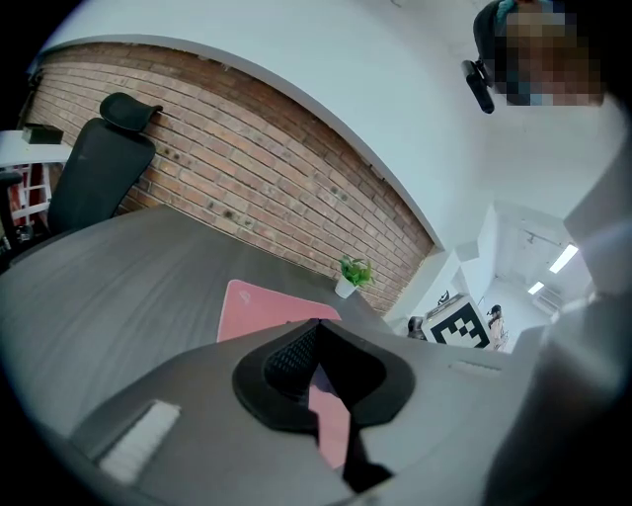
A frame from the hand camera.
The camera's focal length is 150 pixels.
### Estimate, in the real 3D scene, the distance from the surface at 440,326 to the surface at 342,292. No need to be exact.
Approx. 0.64m

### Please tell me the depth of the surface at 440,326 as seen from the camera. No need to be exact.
Approx. 0.11m

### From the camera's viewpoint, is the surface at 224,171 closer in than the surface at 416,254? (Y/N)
Y

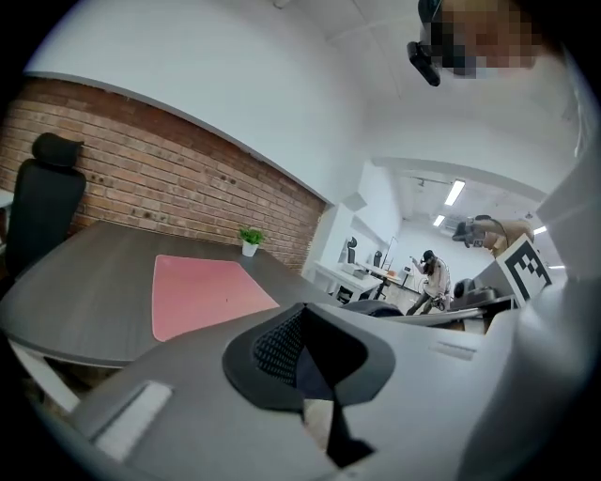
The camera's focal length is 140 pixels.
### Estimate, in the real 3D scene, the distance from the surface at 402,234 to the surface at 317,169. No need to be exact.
Approx. 5.79m

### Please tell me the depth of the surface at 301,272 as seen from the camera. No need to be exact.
Approx. 1.70m

